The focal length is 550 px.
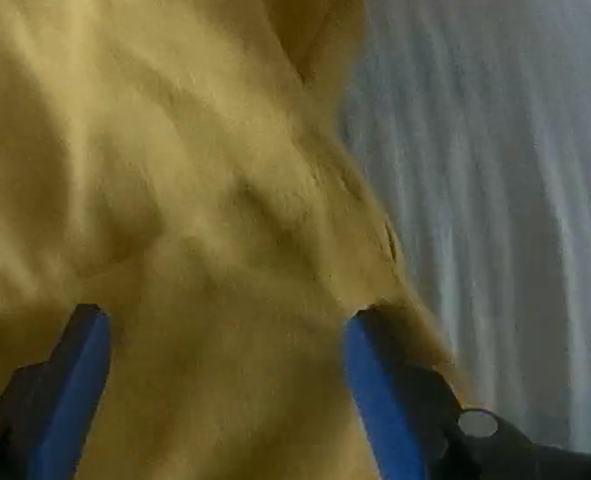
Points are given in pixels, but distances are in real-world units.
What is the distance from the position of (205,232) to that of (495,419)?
9.2cm

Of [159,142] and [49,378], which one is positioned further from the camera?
[159,142]

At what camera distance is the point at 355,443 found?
0.443 feet

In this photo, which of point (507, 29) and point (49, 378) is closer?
point (49, 378)

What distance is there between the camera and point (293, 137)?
13.5 centimetres

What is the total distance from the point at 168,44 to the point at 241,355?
0.088m

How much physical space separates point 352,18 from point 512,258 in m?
0.081

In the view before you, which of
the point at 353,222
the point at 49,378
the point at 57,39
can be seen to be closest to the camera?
the point at 49,378

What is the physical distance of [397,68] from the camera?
0.501 feet

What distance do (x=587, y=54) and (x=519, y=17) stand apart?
2.4cm

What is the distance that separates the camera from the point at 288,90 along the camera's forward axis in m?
0.134

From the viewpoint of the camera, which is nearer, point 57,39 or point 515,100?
point 515,100

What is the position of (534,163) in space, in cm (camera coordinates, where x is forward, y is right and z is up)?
(14.2, 6.7, 2.0)

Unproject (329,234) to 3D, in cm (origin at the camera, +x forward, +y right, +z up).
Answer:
(13.9, 0.9, 0.1)

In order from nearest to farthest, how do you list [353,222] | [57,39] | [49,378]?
[49,378]
[353,222]
[57,39]

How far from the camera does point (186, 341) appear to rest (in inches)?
5.70

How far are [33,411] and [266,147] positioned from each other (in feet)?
0.286

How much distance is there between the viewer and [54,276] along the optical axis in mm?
154

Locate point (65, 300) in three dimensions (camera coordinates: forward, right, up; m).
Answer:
(0.152, -0.068, -0.019)

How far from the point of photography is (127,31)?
0.147 metres

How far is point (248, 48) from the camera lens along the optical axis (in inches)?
5.29

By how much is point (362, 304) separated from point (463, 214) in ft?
0.120

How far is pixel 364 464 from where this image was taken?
133mm
